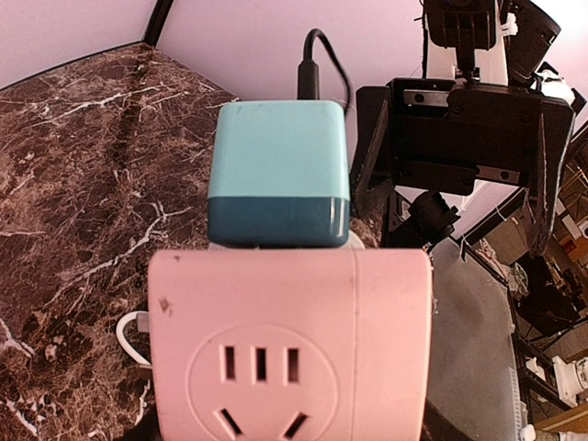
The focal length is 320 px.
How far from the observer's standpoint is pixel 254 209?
0.279 ft

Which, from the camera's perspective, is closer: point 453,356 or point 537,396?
point 453,356

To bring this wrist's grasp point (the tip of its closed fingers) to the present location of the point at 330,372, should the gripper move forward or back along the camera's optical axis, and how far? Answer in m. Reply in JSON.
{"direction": "back", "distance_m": 0.035}

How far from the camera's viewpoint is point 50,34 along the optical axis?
1.270 feet

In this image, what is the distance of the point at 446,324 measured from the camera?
0.537m

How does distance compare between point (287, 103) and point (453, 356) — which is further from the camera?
point (453, 356)

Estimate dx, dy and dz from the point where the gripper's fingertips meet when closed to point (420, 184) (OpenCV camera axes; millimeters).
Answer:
(82, -78, 93)

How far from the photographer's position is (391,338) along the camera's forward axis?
2.27 inches

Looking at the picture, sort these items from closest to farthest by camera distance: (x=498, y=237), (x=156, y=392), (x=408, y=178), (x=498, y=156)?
(x=156, y=392) → (x=498, y=156) → (x=408, y=178) → (x=498, y=237)

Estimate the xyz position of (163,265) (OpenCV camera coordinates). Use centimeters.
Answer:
(-2.5, 0.9, 6.2)

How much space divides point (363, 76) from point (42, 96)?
0.639m

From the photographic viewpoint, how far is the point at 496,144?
5.79 inches

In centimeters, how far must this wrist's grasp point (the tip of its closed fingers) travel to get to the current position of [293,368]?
4.2

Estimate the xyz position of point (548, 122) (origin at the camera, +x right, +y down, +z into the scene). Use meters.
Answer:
(0.124, -0.047, 0.108)

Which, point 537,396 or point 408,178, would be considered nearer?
point 408,178

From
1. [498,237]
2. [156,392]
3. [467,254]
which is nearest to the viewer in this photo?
[156,392]

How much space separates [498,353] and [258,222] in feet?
2.536

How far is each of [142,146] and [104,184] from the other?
0.100 meters

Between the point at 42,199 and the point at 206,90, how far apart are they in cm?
43.4

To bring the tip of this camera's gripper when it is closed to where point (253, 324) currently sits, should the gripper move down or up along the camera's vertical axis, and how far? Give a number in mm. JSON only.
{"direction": "up", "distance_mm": 34}

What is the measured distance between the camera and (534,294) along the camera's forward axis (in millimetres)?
2511

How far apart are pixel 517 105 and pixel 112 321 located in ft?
1.185

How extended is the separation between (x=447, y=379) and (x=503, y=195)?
50.1cm

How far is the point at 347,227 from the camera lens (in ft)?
0.285

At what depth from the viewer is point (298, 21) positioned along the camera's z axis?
1.979 ft

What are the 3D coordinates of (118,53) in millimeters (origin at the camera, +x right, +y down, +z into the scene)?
(-365, -366, 555)

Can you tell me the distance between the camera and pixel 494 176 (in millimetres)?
161
